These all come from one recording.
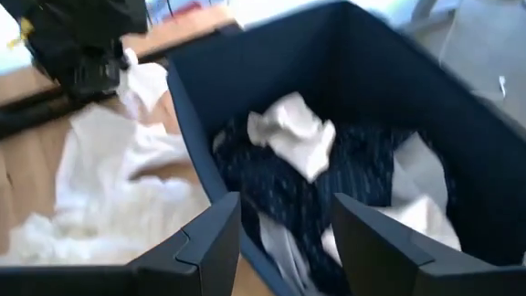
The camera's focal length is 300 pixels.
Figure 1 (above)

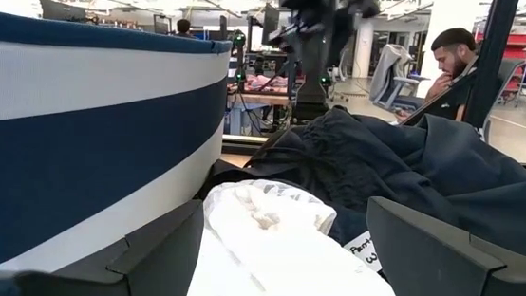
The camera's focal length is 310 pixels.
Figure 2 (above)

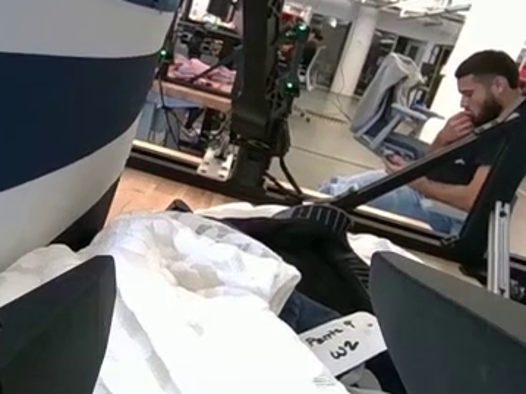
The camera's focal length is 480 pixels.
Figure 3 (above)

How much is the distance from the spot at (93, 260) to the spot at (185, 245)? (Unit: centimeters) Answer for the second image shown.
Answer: Measured in 3D, the distance from the spot at (93, 260) to the spot at (185, 245) is 2.6 cm.
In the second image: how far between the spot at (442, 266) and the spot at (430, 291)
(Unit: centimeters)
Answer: Straight-line distance, the spot at (442, 266) to the spot at (430, 291): 0.9 cm.
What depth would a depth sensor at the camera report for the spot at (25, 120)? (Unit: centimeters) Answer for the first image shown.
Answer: The camera is separated from the spot at (25, 120) by 55.9 cm.
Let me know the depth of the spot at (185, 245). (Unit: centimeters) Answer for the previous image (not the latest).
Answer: The spot at (185, 245) has a depth from the camera of 8.5 cm.
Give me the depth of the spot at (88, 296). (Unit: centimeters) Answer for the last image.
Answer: Relative to the camera, the spot at (88, 296) sits at a depth of 8.4 cm.
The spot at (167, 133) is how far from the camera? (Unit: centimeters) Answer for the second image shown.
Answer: The spot at (167, 133) is at a depth of 23.3 cm.
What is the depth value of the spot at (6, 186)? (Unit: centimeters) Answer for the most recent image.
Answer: The distance from the camera to the spot at (6, 186) is 19.9 cm.
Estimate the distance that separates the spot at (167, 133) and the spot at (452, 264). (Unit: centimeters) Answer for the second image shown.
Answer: distance from the spot at (167, 133) to the spot at (452, 264) is roughly 20.6 cm
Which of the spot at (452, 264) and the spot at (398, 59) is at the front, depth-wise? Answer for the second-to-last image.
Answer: For the spot at (452, 264) versus the spot at (398, 59), closer to the camera is the spot at (452, 264).
